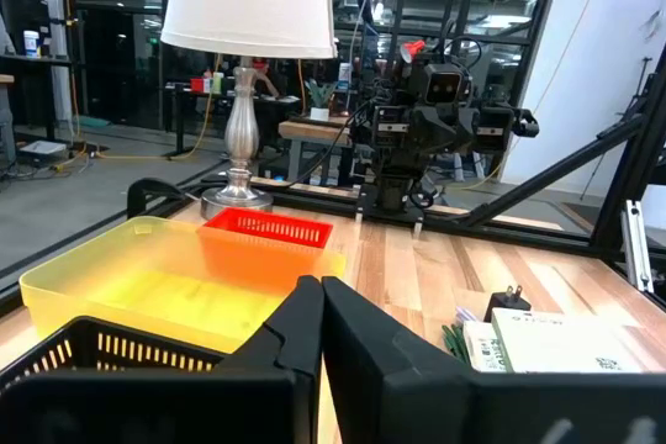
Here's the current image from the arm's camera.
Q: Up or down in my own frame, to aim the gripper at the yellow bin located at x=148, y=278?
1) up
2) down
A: 2)
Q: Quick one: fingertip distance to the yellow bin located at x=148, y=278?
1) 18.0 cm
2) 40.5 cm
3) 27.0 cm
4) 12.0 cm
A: 2)
